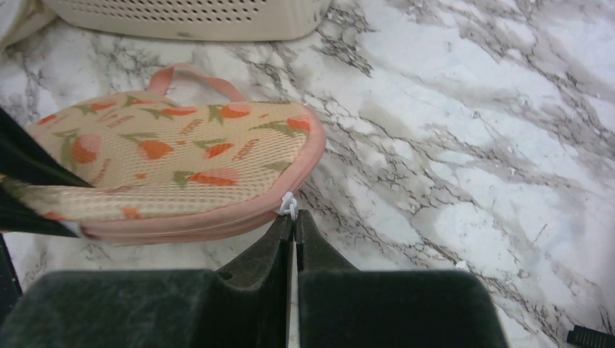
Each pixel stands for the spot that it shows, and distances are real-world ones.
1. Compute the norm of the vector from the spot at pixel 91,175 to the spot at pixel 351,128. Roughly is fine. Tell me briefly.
Best guess: 8 inches.
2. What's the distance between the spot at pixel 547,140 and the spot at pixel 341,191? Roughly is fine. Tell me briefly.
Around 7 inches.
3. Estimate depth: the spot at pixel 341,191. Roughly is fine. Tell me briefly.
Somewhere near 11 inches.
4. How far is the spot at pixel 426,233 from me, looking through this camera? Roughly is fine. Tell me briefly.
I'd say 10 inches.
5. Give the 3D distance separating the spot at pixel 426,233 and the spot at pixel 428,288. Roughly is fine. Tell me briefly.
Somewhere around 9 inches.
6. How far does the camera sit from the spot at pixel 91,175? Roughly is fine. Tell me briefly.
About 7 inches from the camera.
